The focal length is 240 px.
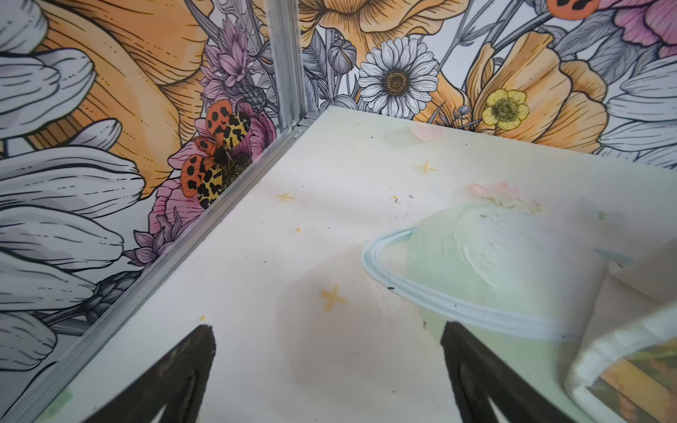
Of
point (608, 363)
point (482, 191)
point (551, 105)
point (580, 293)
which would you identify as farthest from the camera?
point (551, 105)

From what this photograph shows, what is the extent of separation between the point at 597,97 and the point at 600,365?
309mm

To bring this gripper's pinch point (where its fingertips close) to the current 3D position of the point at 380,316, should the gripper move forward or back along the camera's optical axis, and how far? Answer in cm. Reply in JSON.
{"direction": "forward", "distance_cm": 9.7}

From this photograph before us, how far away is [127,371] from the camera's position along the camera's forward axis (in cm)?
17.5

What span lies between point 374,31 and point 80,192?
0.390m

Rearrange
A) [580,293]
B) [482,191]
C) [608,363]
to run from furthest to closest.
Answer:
[482,191]
[580,293]
[608,363]

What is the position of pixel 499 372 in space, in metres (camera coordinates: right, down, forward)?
(0.049, 0.045, 0.069)

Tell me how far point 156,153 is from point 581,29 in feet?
1.618

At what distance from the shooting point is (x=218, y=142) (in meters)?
0.328

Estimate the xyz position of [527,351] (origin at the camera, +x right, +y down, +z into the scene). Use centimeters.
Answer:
(14.4, 10.0, 17.3)

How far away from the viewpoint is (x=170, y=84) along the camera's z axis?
0.252 metres

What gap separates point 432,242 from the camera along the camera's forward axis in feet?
0.782

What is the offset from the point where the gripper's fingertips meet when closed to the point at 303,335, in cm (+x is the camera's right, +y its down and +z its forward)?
(-2.2, 4.4, 9.0)

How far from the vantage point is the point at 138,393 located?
6.3cm

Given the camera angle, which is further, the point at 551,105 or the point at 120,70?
the point at 551,105

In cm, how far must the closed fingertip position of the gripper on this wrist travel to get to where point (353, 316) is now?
10.5

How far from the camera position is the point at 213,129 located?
0.318m

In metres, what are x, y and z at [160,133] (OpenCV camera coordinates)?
(-0.181, -0.072, 0.252)

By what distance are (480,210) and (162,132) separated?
357 mm

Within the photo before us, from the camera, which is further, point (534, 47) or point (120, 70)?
point (534, 47)

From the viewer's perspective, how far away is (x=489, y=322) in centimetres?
18.7

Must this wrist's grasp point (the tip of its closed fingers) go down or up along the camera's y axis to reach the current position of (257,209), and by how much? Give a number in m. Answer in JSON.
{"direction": "up", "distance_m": 0.046}

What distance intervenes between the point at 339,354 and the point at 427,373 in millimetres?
63

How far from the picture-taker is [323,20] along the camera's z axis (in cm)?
37.0

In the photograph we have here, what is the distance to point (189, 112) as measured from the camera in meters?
0.279

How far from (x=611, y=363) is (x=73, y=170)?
426mm

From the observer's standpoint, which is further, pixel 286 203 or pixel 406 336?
pixel 286 203
